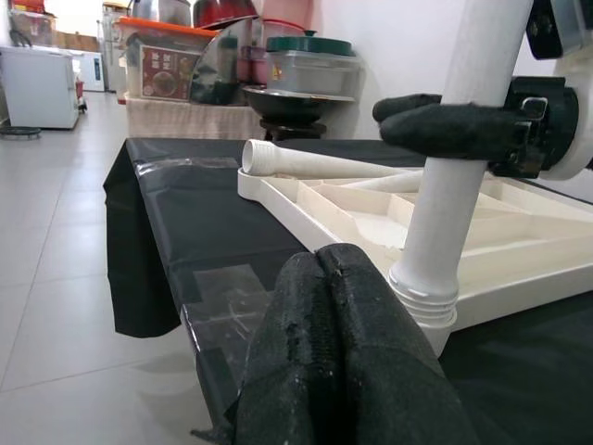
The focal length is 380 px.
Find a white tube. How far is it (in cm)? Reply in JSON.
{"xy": [264, 159], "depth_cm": 53.0}
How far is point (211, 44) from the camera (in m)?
1.45
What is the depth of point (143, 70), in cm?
137.3
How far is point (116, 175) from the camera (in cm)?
83.6
